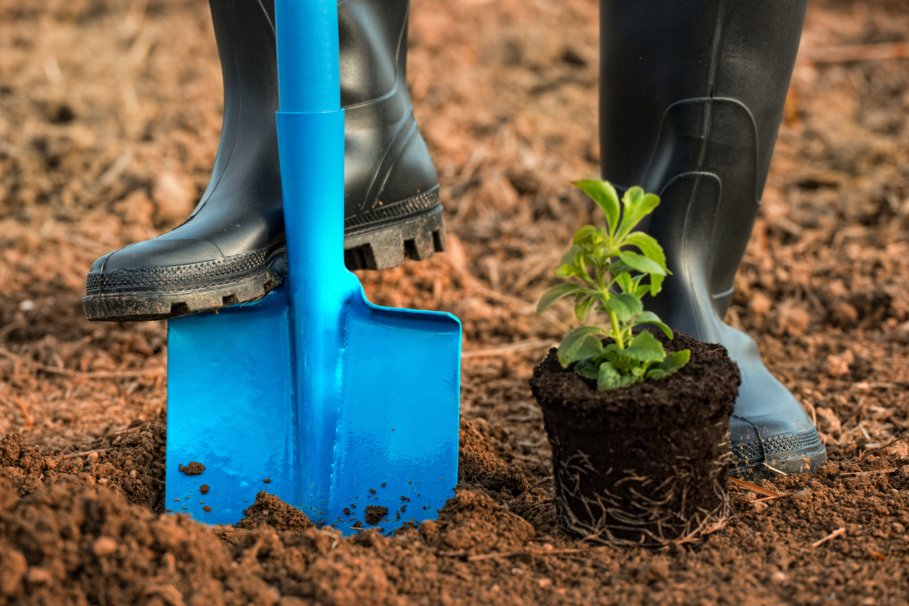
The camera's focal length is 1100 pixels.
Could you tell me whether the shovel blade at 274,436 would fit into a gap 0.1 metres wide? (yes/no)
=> no
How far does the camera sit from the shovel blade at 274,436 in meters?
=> That's 0.804 metres.
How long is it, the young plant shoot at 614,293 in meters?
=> Around 0.126 metres long.
